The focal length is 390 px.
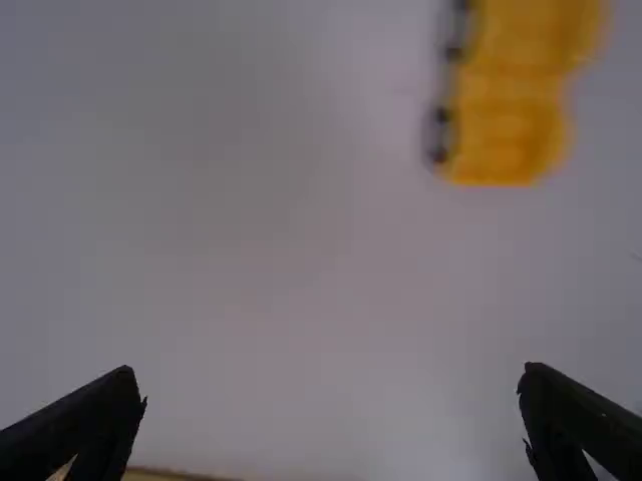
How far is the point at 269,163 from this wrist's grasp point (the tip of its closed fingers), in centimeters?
14.0

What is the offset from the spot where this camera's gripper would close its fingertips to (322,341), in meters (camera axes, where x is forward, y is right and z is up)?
(0.171, -0.005, -0.031)

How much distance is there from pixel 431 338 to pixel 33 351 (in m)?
0.265

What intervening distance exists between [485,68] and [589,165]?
10.1 cm

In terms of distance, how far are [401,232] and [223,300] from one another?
118mm

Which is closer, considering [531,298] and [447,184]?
[447,184]

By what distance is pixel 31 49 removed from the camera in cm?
17.5

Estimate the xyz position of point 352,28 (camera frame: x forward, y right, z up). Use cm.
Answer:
(18.1, 1.1, 10.0)

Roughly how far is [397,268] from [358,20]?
13.7cm

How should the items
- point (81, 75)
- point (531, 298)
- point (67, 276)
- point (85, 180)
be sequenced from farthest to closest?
1. point (531, 298)
2. point (67, 276)
3. point (85, 180)
4. point (81, 75)

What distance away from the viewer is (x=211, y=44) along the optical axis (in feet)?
0.588

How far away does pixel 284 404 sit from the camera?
292mm

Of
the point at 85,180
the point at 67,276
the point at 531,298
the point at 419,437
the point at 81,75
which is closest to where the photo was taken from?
the point at 81,75

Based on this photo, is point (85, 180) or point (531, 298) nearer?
point (85, 180)

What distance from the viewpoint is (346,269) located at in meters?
0.241

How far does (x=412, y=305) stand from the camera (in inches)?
10.14

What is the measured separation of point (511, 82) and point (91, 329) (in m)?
0.276

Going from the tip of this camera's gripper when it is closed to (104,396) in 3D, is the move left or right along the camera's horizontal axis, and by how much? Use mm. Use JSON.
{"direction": "left", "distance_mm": 46}

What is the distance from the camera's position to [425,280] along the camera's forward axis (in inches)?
9.81

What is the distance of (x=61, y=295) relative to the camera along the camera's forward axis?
23.5cm

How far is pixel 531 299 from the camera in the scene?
263mm

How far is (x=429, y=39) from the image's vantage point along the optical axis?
185mm

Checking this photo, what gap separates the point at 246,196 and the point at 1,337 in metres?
0.186

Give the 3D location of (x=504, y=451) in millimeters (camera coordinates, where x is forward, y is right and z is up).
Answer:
(338, 152, -181)

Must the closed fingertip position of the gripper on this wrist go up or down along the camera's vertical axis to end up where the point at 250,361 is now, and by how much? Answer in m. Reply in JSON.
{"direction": "down", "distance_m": 0.046}

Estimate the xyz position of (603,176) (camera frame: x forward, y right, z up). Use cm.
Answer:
(22.5, 15.9, 3.9)

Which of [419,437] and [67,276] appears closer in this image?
[67,276]
